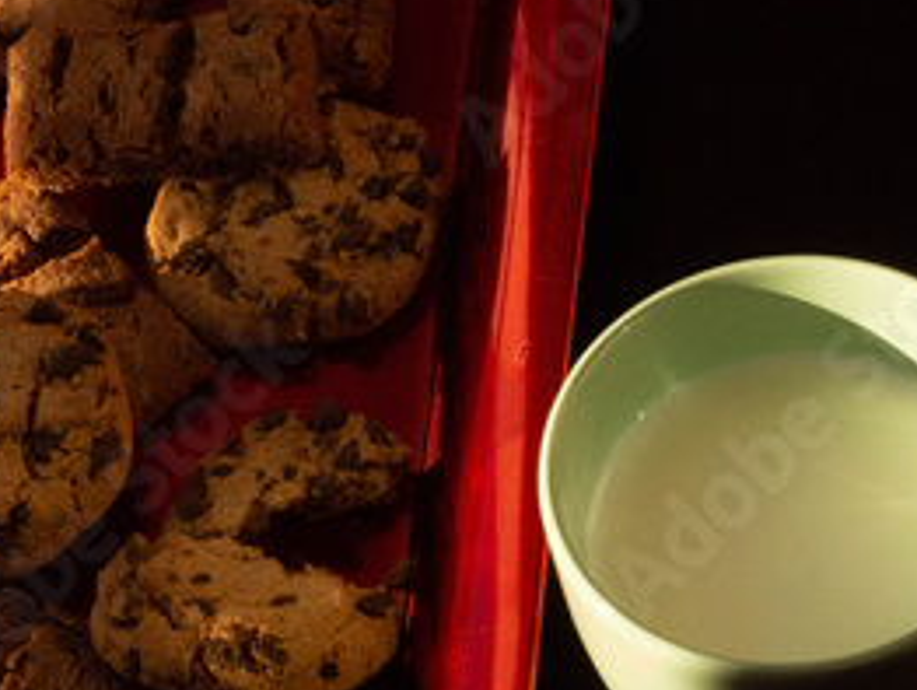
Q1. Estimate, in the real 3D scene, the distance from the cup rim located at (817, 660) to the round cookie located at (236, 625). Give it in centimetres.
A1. 15.1 centimetres

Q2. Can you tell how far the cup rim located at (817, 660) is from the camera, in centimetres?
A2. 49.3 centimetres

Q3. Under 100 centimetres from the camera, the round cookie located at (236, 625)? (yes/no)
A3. Yes

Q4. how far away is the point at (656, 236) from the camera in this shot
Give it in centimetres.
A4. 66.0 centimetres

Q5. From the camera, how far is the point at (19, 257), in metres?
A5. 0.674 metres

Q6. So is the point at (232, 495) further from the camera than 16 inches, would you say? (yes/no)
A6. Yes

